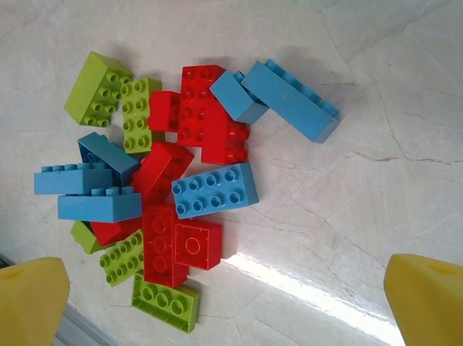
> Which way, right or left in the image, would the lime brick near 92,101 be shoved if the blue brick near 226,188 were pushed straight into it?
left
> To reach the lime brick near 92,101 from the image centre, should the gripper move away from or towards the image's left edge?
towards
> Ranking the objects by how close they appear to the image's bottom edge, closest first, does the lime brick near 92,101 rank above the blue brick near 226,188?
no
